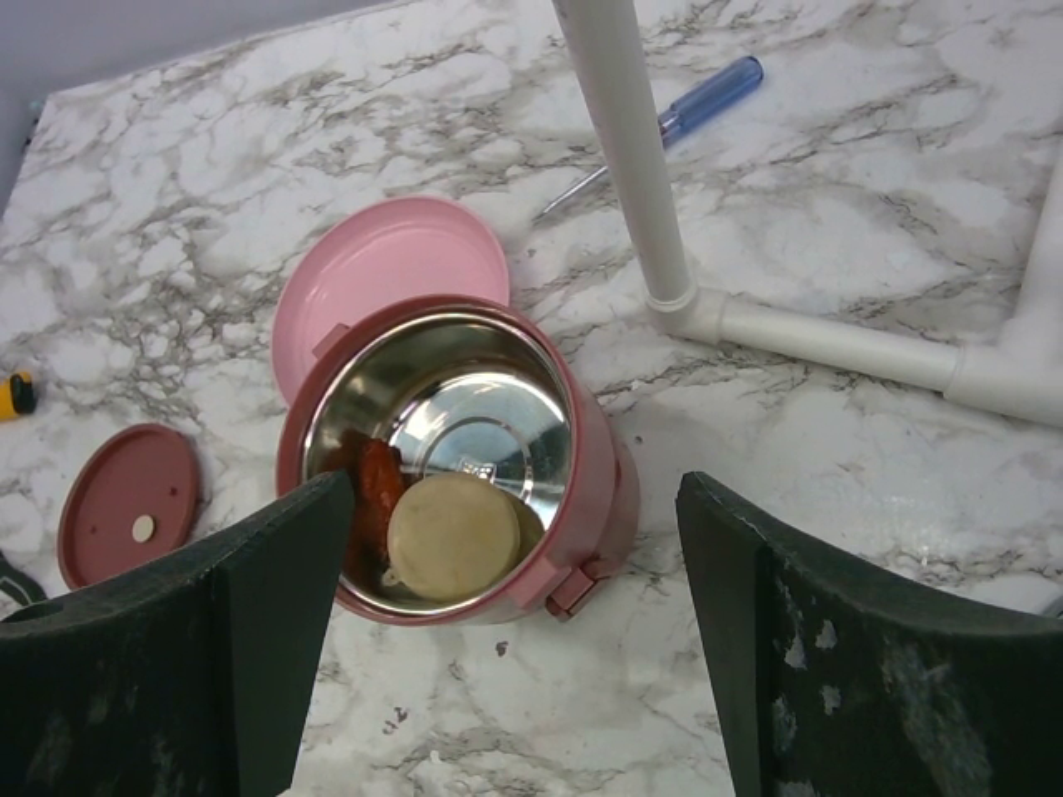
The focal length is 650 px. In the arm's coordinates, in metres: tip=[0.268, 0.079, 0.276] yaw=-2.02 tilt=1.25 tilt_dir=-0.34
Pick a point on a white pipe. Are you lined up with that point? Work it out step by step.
White pipe: pixel (600, 29)
Spot straight below the gripper: (672, 588)
Error right in the picture ≈ 0.024 m (measured parallel to the ground, though from here the point appears left of the landing spot)
Error up in the picture ≈ 0.154 m
Picture right, in the arm's axes = (cos(yaw), sin(yaw)) = (cos(-2.02), sin(-2.02)) = (-0.434, -0.901)
Picture up, in the arm's axes = (-sin(yaw), cos(yaw)) = (0.901, -0.434)
Move = error right × picture right + error up × picture up = 0.024 × (-0.434, -0.901) + 0.154 × (0.901, -0.434) = (0.128, -0.088) m
New position = tip + move = (0.268, 0.079) + (0.128, -0.088) = (0.396, -0.009) m
Distance to move = √(0.128² + (-0.088)²) = 0.155 m
Lined up (within 0.02 m)? 0.155 ≥ 0.02, so no
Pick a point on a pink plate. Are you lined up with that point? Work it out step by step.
Pink plate: pixel (407, 248)
Spot straight below the gripper: (672, 588)
Error right in the picture ≈ -0.184 m
Error up in the picture ≈ 0.265 m
Picture right, in the arm's axes = (cos(yaw), sin(yaw)) = (cos(-2.02), sin(-2.02)) = (-0.434, -0.901)
Picture up, in the arm's axes = (-sin(yaw), cos(yaw)) = (0.901, -0.434)
Move = error right × picture right + error up × picture up = -0.184 × (-0.434, -0.901) + 0.265 × (0.901, -0.434) = (0.319, 0.051) m
New position = tip + move = (0.268, 0.079) + (0.319, 0.051) = (0.587, 0.130) m
Distance to move = √(0.319² + 0.051²) = 0.323 m
Lined up (within 0.02 m)? 0.323 ≥ 0.02, so no
